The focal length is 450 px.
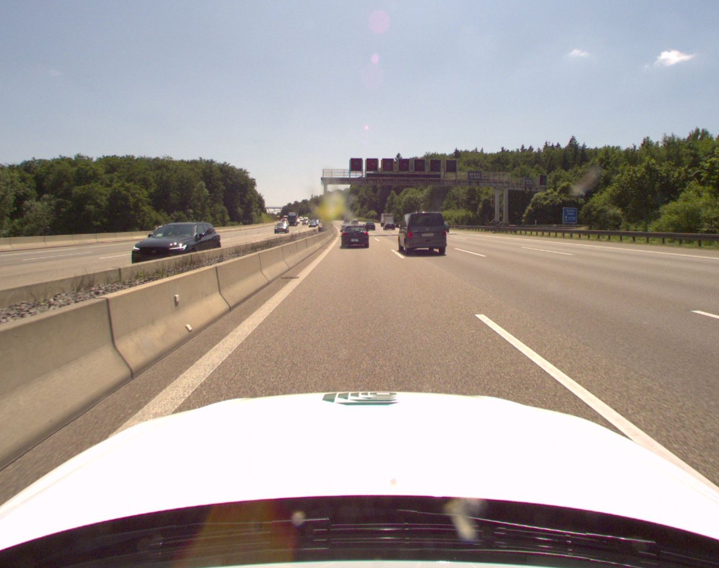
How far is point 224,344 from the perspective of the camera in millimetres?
5917

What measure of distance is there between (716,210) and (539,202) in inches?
1830

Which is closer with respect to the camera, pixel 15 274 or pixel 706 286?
pixel 706 286

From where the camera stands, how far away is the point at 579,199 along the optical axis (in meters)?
72.2

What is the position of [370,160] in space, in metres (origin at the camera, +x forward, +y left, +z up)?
(52.70, -1.22, 14.57)

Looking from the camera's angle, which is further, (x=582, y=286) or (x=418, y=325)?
(x=582, y=286)

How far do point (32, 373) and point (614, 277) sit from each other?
40.2ft

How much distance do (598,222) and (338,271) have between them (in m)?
36.5

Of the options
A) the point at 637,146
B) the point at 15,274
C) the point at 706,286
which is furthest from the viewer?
the point at 637,146

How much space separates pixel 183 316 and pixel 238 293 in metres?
2.64

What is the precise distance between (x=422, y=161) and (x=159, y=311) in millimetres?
50462

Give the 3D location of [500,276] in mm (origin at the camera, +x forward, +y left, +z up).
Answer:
(12551, -3846, 259)

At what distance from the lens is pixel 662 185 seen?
36.4 metres

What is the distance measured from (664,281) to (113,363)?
11.7 metres

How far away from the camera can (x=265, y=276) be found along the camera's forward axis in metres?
11.6

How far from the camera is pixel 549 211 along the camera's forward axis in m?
72.4

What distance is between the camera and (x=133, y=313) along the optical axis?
503cm

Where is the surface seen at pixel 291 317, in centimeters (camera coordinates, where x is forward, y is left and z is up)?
(757, 113, -51)

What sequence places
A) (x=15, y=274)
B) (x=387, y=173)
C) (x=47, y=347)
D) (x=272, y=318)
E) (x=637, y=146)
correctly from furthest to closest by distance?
(x=637, y=146) > (x=387, y=173) > (x=15, y=274) > (x=272, y=318) > (x=47, y=347)

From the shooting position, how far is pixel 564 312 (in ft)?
24.7

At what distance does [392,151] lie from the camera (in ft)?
172

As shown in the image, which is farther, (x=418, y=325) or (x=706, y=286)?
(x=706, y=286)

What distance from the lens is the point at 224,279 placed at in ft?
27.6
